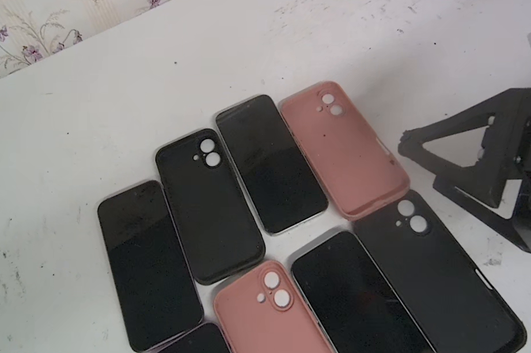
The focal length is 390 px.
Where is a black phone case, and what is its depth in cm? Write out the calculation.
Position in the image: (439, 277)
Edge pixels: (407, 309), (471, 259)
Size in pixels = sqrt((471 - 407)**2 + (309 - 259)**2) = 81 px
True size ~ 7.5 cm
Depth = focal length * true size / size in pixels = 390 * 7.5 / 81 = 36.1 cm
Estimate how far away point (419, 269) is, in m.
0.355
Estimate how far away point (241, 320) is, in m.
0.349
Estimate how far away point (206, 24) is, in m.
0.525
